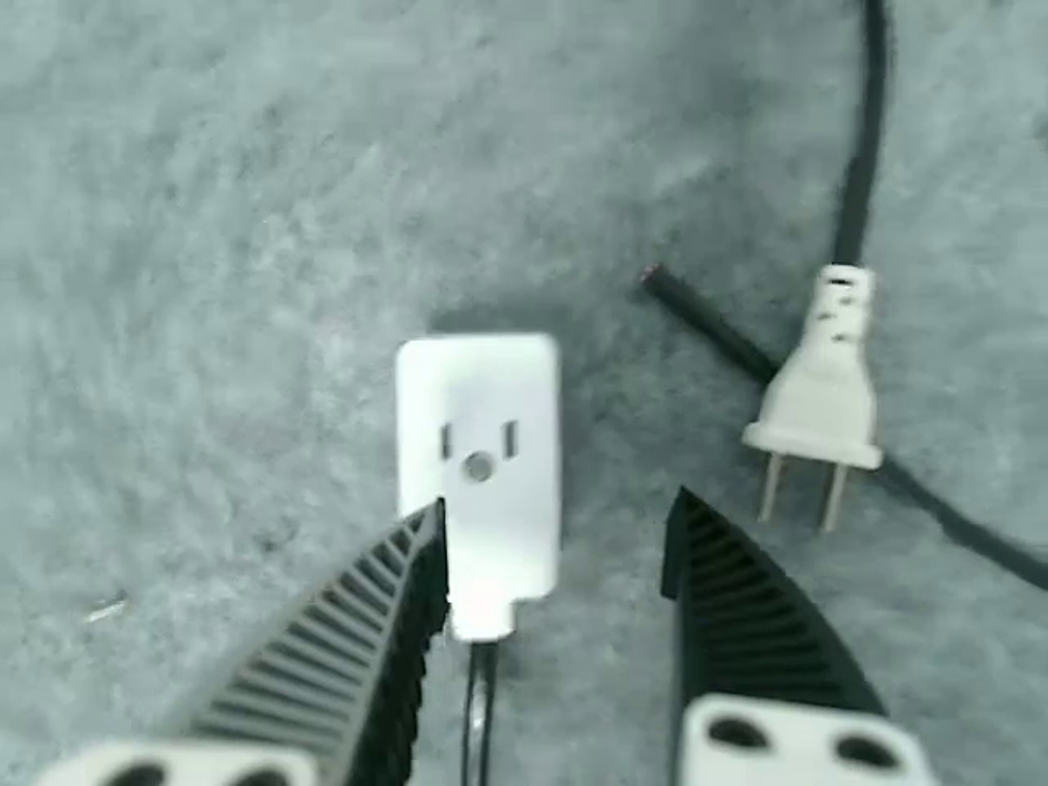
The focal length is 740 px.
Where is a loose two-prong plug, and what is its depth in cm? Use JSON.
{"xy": [816, 395], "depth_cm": 13.1}
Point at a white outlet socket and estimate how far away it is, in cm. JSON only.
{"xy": [477, 442], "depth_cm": 12.9}
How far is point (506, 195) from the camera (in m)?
0.14
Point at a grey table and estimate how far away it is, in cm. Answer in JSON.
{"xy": [198, 248], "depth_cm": 14.1}
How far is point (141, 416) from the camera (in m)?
0.14
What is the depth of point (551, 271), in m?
0.14
